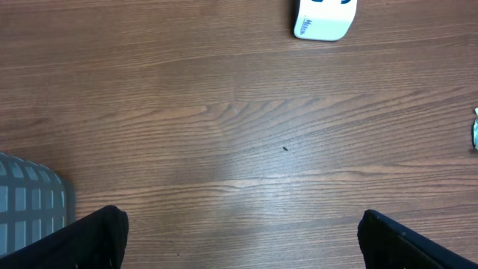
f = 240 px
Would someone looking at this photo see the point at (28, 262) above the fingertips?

No.

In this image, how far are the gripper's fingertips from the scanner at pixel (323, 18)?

Approximately 15.2 in.

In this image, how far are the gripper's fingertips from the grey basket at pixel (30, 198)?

Approximately 10.5 in.

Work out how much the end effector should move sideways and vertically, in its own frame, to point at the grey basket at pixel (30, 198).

Left 8.5 in, down 3.8 in.

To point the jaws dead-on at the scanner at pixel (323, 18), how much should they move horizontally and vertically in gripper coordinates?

Right 5.2 in, up 2.8 in.

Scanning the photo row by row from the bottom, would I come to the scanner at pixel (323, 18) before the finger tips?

No.

